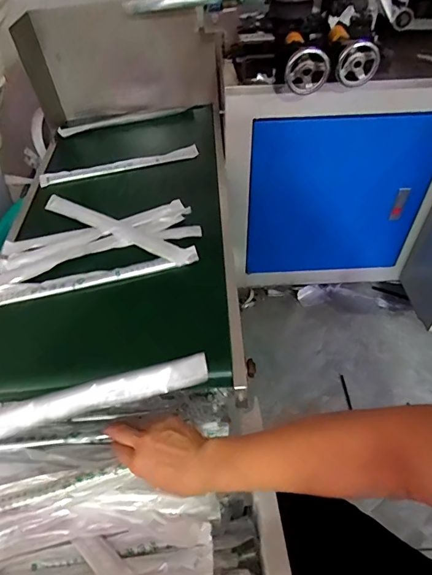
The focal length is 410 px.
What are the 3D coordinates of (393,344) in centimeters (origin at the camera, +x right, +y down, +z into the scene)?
(43.7, 14.0, 101.2)

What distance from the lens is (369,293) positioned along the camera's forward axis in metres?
1.14

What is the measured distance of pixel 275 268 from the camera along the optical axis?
100.8 cm

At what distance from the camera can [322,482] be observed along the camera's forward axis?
0.36 metres

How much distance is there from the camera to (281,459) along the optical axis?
1.218 ft

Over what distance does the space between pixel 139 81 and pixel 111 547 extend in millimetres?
821

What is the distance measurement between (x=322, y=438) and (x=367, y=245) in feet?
2.30

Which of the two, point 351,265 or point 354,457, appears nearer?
point 354,457

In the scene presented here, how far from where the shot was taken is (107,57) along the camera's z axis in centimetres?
79.5

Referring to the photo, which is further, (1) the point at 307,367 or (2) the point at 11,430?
(1) the point at 307,367

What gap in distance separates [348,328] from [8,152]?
3.337 feet

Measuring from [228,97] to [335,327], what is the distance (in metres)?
0.64

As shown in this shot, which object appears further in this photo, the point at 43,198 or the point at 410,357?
the point at 410,357

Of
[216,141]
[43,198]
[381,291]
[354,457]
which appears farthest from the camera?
[381,291]

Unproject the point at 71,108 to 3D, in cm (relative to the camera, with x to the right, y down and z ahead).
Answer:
(-30.6, -37.9, 86.8)

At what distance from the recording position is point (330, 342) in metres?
1.04

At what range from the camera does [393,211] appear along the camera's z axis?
34.77 inches

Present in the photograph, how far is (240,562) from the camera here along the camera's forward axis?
18.16 inches

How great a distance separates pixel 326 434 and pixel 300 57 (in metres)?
0.53

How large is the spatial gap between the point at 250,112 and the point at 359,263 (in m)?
0.47

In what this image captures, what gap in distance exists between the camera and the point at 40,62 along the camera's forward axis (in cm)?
77.6

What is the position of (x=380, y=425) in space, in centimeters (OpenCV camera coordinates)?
(13.2, 11.1, 32.9)

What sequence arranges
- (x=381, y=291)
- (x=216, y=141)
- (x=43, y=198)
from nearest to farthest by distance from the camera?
(x=43, y=198) → (x=216, y=141) → (x=381, y=291)
